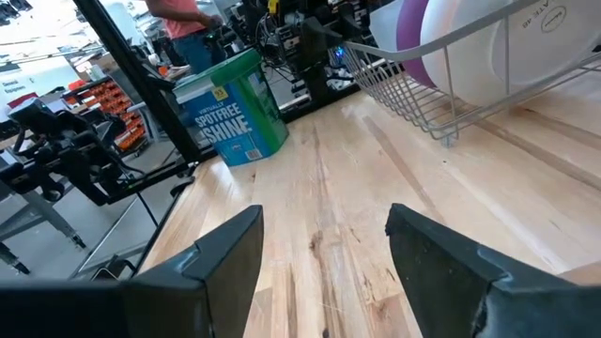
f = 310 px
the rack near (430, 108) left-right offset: 196 mm to the right
